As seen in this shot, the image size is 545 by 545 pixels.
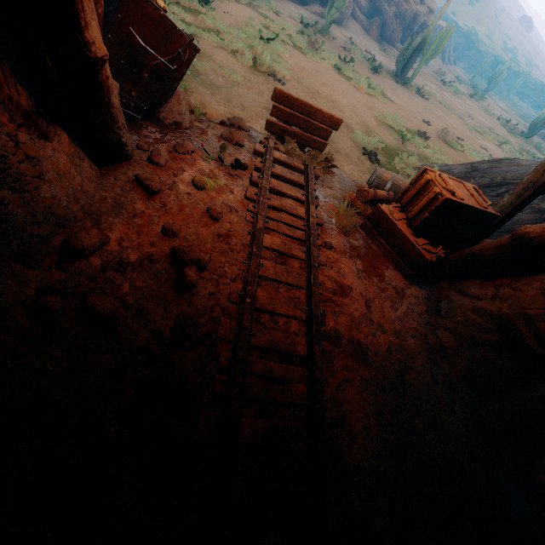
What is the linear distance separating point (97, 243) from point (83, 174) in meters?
0.75

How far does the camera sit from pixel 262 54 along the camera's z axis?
881cm

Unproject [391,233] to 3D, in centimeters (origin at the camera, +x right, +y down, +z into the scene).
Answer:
(169, -55, 388)

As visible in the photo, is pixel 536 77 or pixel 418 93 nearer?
pixel 418 93

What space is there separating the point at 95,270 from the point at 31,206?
2.02 feet

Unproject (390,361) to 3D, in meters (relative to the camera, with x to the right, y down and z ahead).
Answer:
(1.29, 0.98, 2.99)

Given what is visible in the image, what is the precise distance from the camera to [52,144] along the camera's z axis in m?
2.08

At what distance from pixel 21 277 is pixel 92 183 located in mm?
1103

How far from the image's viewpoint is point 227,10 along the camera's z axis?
10648 mm

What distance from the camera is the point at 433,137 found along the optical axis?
11438 millimetres

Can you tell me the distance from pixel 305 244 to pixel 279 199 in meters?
0.82

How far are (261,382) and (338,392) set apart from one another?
0.77m

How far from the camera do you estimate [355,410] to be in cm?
249

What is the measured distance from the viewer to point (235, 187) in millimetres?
3705

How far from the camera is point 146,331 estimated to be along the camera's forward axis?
222cm

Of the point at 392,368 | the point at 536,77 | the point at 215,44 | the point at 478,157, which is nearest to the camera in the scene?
the point at 392,368

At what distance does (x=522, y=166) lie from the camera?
6238 millimetres

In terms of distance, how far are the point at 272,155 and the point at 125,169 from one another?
227 centimetres

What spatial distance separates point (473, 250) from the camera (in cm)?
363

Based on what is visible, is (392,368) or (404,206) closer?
(392,368)

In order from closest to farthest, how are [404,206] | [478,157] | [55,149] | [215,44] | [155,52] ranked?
1. [55,149]
2. [155,52]
3. [404,206]
4. [215,44]
5. [478,157]

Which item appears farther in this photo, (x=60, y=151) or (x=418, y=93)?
(x=418, y=93)

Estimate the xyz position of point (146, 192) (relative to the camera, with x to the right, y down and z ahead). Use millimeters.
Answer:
(-1331, -847, 2869)
